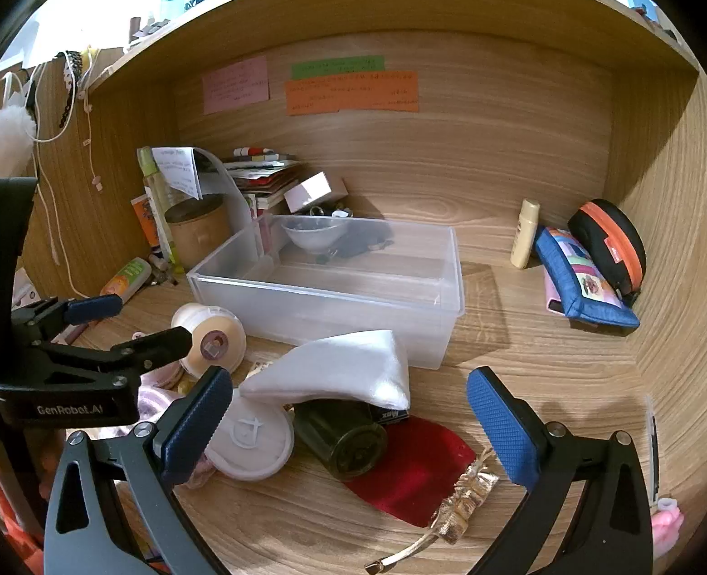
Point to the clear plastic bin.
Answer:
[334, 302]

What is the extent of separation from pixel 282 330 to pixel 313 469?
13.5 centimetres

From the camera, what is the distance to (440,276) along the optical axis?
1.146 ft

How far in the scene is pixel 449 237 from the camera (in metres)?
0.311

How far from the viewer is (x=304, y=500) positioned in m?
0.147

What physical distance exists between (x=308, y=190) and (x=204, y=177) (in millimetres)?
158

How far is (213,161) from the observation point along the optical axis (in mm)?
299

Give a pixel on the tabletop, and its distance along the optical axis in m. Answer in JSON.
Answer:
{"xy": [534, 389], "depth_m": 0.206}

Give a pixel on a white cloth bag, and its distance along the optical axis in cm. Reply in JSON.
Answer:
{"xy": [344, 371], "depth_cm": 15.1}

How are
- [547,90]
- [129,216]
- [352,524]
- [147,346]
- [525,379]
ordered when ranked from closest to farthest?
[147,346] < [352,524] < [525,379] < [547,90] < [129,216]

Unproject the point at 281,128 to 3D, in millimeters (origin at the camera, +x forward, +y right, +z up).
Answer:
(399, -117, 262)

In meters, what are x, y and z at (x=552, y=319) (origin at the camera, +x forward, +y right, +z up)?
(0.278, 0.243, -0.038)

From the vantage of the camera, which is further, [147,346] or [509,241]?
[509,241]

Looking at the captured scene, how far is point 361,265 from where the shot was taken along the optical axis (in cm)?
37.5

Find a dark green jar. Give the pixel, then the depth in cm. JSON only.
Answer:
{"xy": [344, 443], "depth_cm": 13.3}

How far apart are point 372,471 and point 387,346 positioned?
0.282 ft

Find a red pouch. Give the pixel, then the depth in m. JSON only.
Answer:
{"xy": [416, 470], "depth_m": 0.152}

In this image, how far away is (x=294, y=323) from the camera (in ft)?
0.816

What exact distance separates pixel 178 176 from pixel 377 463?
0.389 m

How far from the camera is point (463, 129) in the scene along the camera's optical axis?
0.332m

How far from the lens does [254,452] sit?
14.6 centimetres
